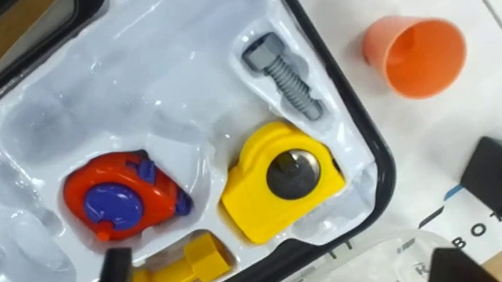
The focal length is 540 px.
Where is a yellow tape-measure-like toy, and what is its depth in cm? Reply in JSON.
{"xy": [263, 207], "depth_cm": 29.7}
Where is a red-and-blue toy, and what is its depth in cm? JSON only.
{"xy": [145, 209], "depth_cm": 30.9}
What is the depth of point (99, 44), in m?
0.29
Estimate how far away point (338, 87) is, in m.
0.30
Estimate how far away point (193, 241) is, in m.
0.31
